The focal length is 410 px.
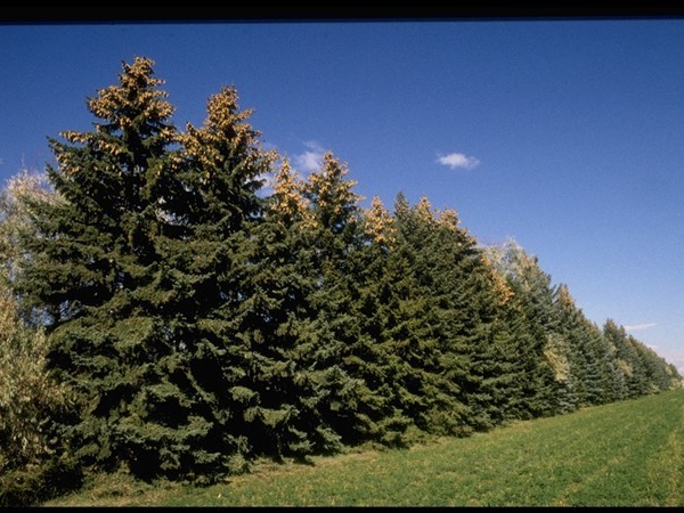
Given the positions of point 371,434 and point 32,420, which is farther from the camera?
point 371,434

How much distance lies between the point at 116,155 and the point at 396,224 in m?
20.0

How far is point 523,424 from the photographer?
34035 millimetres

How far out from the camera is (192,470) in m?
12.9

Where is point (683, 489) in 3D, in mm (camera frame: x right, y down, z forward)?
(9180, 6275, 11469)

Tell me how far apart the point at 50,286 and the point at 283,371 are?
26.8 ft

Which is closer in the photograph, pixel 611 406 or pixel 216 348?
pixel 216 348

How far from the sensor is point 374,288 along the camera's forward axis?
22512 mm

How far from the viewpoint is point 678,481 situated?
12236mm

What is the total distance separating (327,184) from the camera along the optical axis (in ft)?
75.3

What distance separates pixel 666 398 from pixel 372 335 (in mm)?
53763

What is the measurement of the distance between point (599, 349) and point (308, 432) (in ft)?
204

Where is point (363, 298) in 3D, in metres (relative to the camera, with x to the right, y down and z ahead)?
(1.11, 2.22, 22.13)

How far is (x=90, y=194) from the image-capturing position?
1318cm

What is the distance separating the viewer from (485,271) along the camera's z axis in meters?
38.2

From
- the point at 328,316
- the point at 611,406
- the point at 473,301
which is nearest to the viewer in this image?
the point at 328,316

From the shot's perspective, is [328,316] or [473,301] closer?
[328,316]

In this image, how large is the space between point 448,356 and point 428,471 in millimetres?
12163

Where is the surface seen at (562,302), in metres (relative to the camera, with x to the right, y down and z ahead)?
(31.68, 6.64, 60.68)

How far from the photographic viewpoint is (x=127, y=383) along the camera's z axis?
11.8m

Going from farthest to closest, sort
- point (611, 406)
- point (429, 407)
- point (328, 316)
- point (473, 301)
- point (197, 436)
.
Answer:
point (611, 406) → point (473, 301) → point (429, 407) → point (328, 316) → point (197, 436)

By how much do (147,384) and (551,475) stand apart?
1320cm

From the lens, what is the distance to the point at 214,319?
44.9 ft
